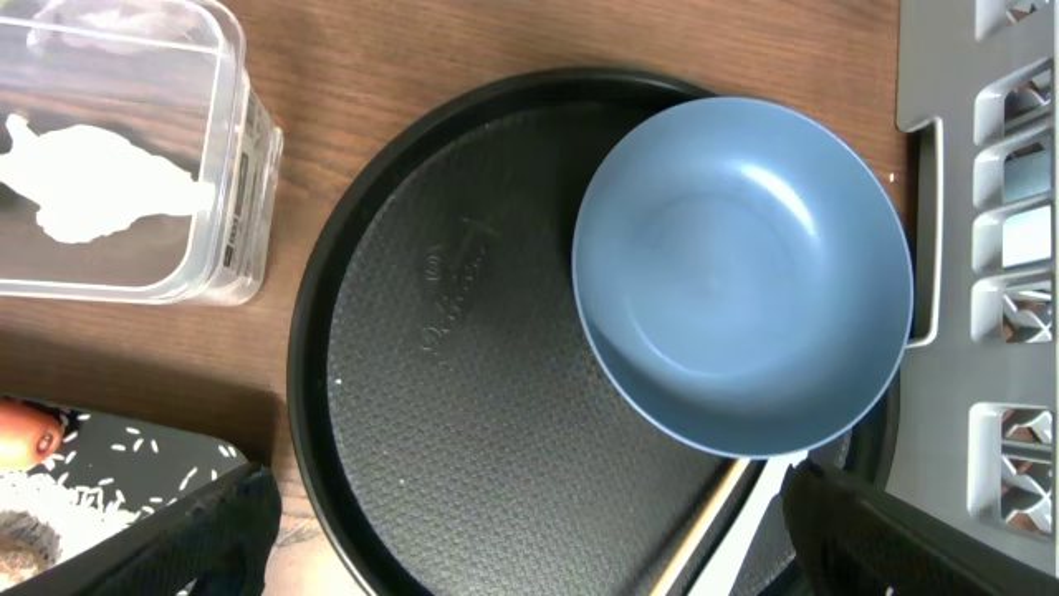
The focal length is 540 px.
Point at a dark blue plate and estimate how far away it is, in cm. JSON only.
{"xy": [745, 273], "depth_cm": 34.3}
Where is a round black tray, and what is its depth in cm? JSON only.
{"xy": [465, 365], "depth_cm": 31.5}
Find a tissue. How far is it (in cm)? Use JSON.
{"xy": [100, 166], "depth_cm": 27.6}
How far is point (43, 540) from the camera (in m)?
0.271
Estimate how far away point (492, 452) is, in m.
0.311
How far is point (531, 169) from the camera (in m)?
0.335
